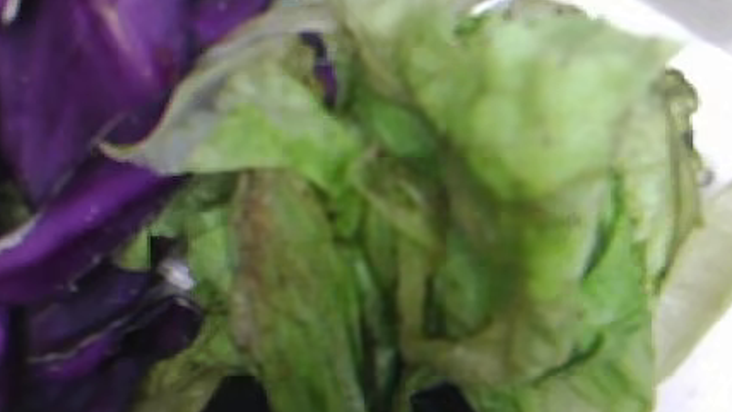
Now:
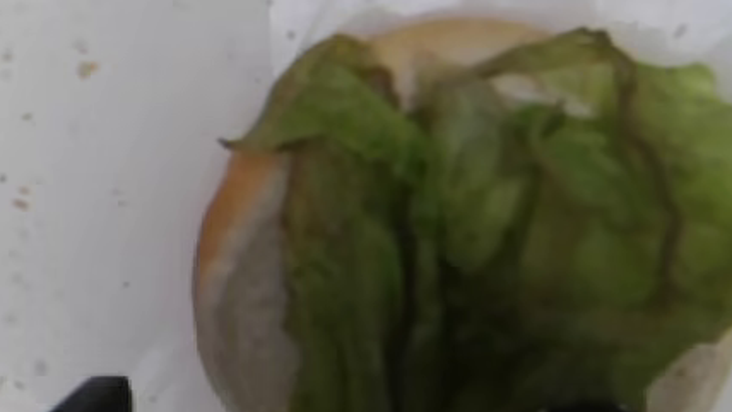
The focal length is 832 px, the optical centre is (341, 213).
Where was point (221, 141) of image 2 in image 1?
out of view
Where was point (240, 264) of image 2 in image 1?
out of view
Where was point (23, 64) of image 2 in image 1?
out of view
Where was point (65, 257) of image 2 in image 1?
out of view
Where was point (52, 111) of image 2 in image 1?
out of view
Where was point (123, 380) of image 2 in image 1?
on the gripper
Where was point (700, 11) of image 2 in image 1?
out of view
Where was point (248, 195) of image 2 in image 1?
out of view
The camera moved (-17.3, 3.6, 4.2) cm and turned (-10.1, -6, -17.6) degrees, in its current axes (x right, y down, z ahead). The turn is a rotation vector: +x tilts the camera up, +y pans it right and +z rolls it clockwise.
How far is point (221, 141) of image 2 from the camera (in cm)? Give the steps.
In image 1: out of view, so can't triangulate
Depth by eye ≈ 15.0 cm
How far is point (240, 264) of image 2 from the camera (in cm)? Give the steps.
In image 1: out of view, so can't triangulate
Depth by eye ≈ 14.0 cm
